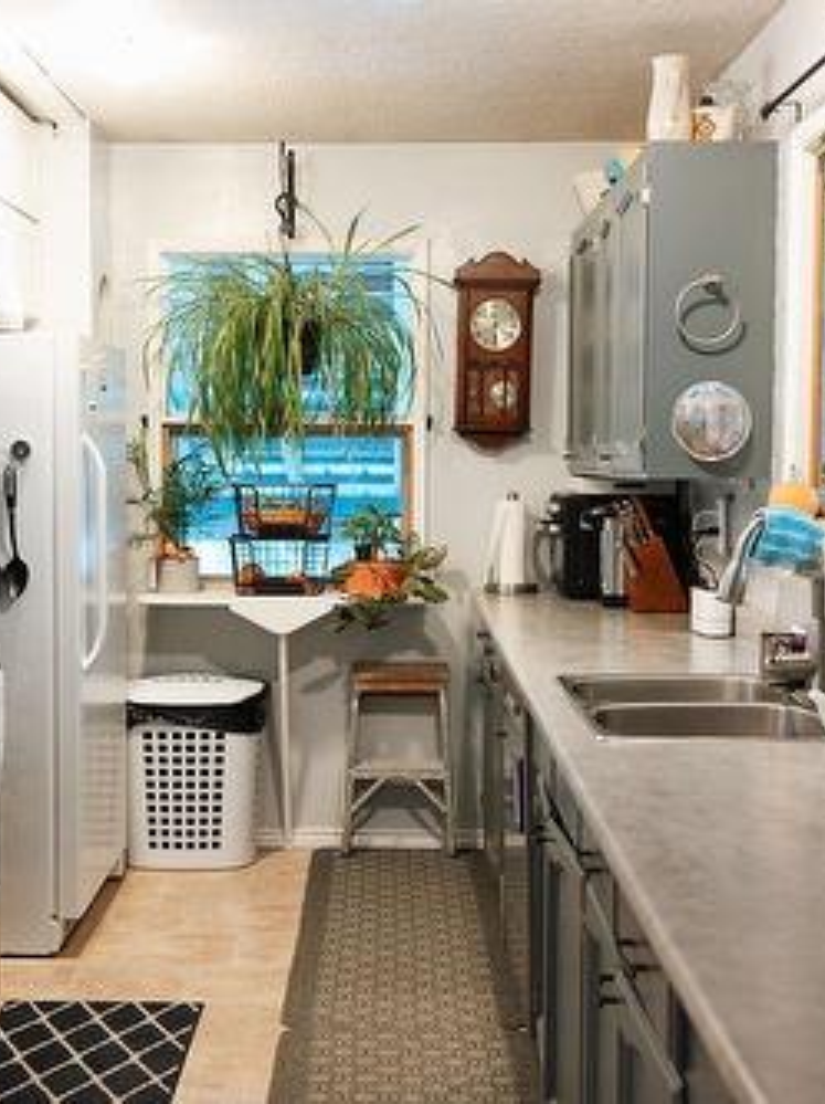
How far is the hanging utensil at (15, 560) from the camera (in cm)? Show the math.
Opposite edges: (15, 463), (16, 599)
True size ≈ 37.3 cm
Size in the image = √((16 − 15)² + (599 − 463)²) = 136 px
Focal length ≈ 1380 px
Distance = focal length × true size / size in the image = 1380 × 37.3 / 136 = 378.5 cm
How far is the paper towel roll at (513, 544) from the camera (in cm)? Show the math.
Opposite edges: (509, 492), (509, 595)
True size ≈ 34.7 cm
Size in the image = 595 − 492 = 103 px
Distance = focal length × true size / size in the image = 1380 × 34.7 / 103 = 464.9 cm
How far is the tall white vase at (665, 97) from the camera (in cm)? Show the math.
Opposite edges: (671, 53), (667, 141)
True size ≈ 23.4 cm
Size in the image = √((671 − 667)² + (141 − 53)²) = 88 px
Distance = focal length × true size / size in the image = 1380 × 23.4 / 88 = 367.0 cm
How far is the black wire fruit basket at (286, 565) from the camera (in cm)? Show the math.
Opposite edges: (230, 563), (330, 563)
True size ≈ 34.8 cm
Size in the image = 330 − 230 = 100 px
Distance = focal length × true size / size in the image = 1380 × 34.8 / 100 = 480.2 cm
